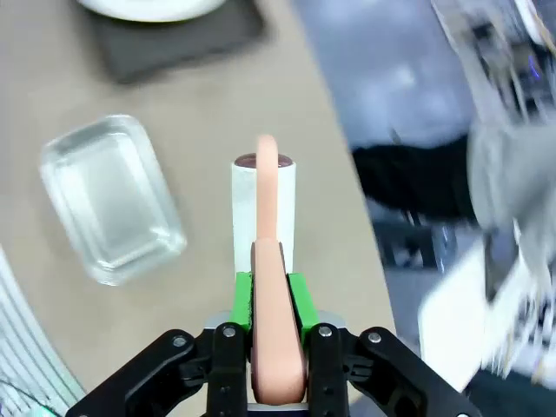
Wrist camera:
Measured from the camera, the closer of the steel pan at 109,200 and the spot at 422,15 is the steel pan at 109,200.
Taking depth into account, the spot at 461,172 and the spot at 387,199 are 35cm apart.
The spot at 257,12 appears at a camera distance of 45cm.
